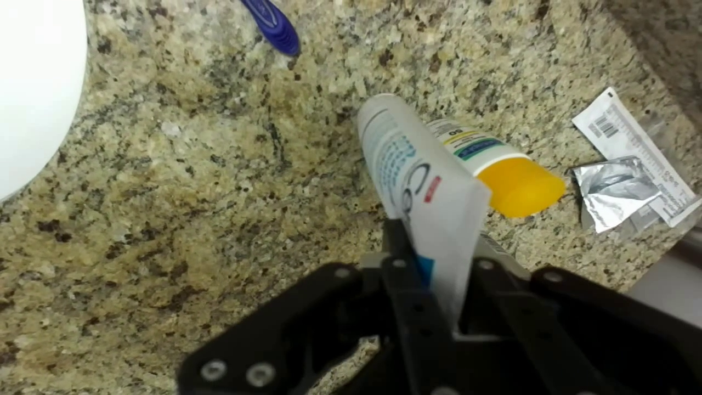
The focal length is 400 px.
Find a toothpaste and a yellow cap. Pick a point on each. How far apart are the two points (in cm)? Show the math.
Toothpaste: pixel (435, 196), depth ≈ 12.6 cm
Yellow cap: pixel (527, 188), depth ≈ 20.1 cm
Gap in the image plane ≈ 6.2 cm
Depth gap = 20.1 − 12.6 = 7.5 cm
Straight-line distance = √(gap in the image plane² + depth gap²) = √(6.2² + 7.5²) = 9.7 cm
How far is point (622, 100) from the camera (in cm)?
32.8
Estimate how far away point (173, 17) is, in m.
0.228
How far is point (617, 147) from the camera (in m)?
0.339
